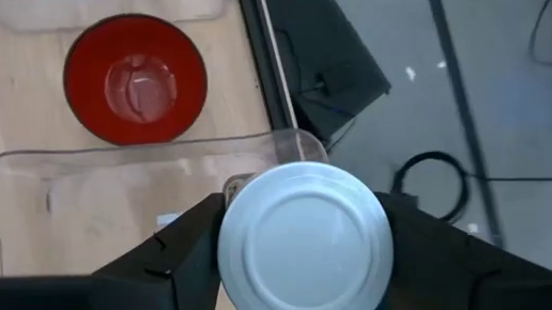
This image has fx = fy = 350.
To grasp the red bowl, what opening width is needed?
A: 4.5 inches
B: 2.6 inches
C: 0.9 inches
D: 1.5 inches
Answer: A
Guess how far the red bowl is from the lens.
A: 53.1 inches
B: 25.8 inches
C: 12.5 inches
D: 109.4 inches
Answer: C
